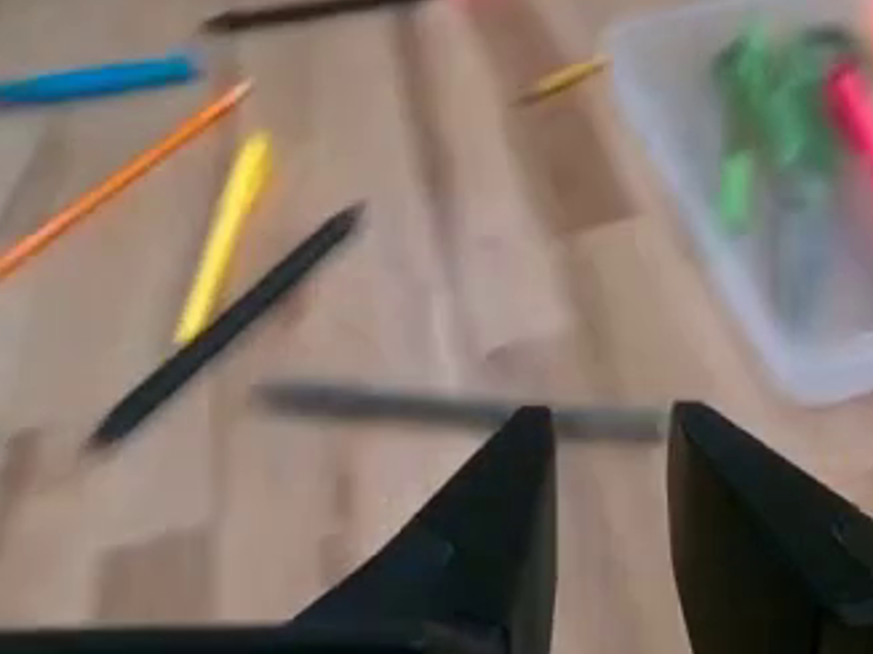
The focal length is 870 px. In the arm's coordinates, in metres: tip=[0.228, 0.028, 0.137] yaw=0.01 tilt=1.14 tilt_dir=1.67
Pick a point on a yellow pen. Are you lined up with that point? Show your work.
Yellow pen: at (249, 169)
Going straight down, the gripper lands: below the image
Offset right in the image ≈ -0.169 m
Offset up in the image ≈ 0.266 m
Image right, in the arm's axes = (cos(yaw), sin(yaw)) = (cos(0.01), sin(0.01)) = (1.000, 0.010)
Image up, in the arm's axes = (-sin(yaw), cos(yaw)) = (-0.010, 1.000)
Move = offset right × image right + offset up × image up = -0.169 × (1.000, 0.010) + 0.266 × (-0.010, 1.000) = (-0.172, 0.264) m
Target = tip + move = (0.228, 0.028) + (-0.172, 0.264) = (0.056, 0.292) m
Distance to move = √((-0.172)² + 0.264²) = 0.315 m
Lined up (within 0.02 m)? 0.315 ≥ 0.02, so no
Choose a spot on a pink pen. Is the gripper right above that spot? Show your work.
Pink pen: at (860, 118)
Going straight down, the gripper lands: below the image
Offset right in the image ≈ 0.103 m
Offset up in the image ≈ 0.232 m
Image right, in the arm's axes = (cos(yaw), sin(yaw)) = (cos(0.01), sin(0.01)) = (1.000, 0.010)
Image up, in the arm's axes = (-sin(yaw), cos(yaw)) = (-0.010, 1.000)
Move = offset right × image right + offset up × image up = 0.103 × (1.000, 0.010) + 0.232 × (-0.010, 1.000) = (0.101, 0.233) m
Target = tip + move = (0.228, 0.028) + (0.101, 0.233) = (0.329, 0.261) m
Distance to move = √(0.101² + 0.233²) = 0.254 m
Lined up (within 0.02 m)? 0.254 ≥ 0.02, so no
